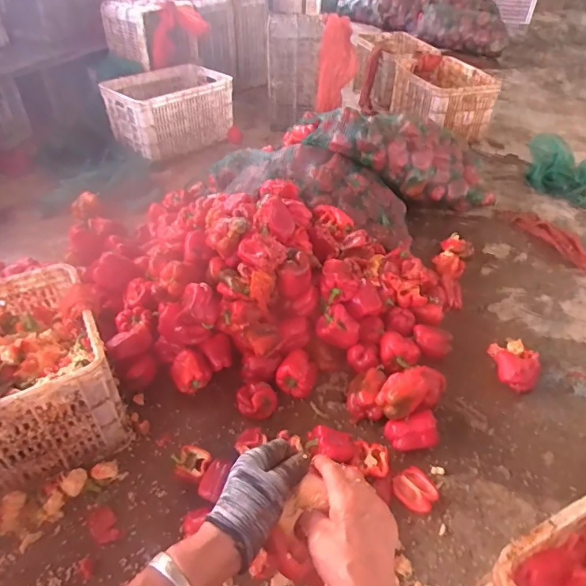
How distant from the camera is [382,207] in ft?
5.209

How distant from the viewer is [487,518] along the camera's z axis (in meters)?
0.911

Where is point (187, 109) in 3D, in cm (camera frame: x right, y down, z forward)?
(-50.4, -87.5, 210.2)

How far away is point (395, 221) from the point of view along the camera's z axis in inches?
62.51

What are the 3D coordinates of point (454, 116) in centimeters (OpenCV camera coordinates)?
(82.8, -90.4, 225.8)

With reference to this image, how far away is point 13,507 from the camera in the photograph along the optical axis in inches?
33.58

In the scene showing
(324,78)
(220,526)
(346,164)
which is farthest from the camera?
(324,78)

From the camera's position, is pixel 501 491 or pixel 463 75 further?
pixel 463 75

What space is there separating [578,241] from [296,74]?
1560 mm

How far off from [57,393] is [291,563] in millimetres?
576

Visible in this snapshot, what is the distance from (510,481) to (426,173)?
3.754 ft

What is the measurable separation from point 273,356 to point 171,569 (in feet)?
2.498

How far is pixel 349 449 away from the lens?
955 millimetres

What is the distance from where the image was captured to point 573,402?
114.4cm

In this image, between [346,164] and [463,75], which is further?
[463,75]

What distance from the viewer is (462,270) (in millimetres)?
1457

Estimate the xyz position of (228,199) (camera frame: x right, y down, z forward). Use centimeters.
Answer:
(-21.2, -30.8, 145.8)

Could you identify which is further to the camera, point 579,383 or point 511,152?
point 511,152

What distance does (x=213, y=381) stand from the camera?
1.150 m

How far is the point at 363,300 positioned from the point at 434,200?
30.38 inches

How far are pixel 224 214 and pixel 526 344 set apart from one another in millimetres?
967

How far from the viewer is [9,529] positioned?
831 mm

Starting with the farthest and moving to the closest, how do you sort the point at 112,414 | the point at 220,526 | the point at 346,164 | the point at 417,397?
the point at 346,164 > the point at 417,397 > the point at 112,414 > the point at 220,526
